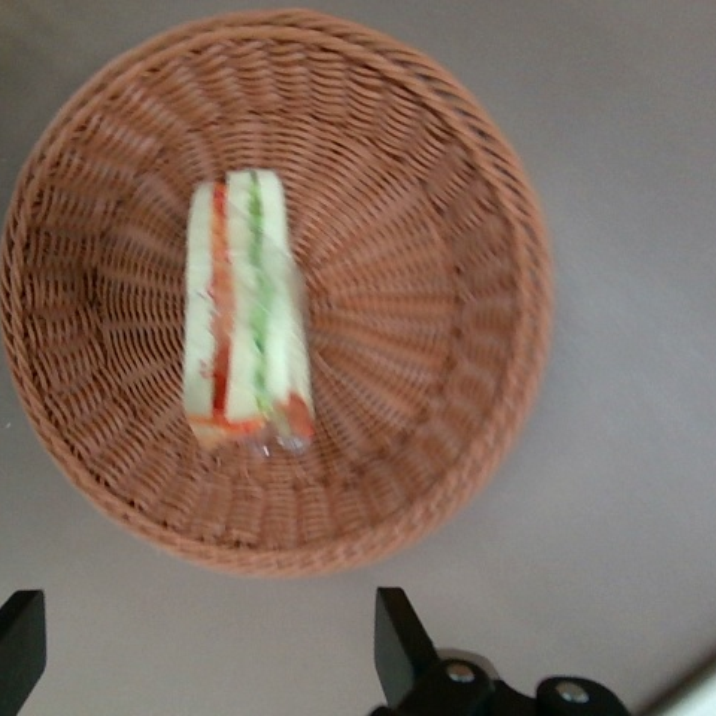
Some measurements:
* **the sandwich width across (cm):** 5.6
* **width of the basket (cm):** 29.3
* **the basket or the sandwich farther away:** basket
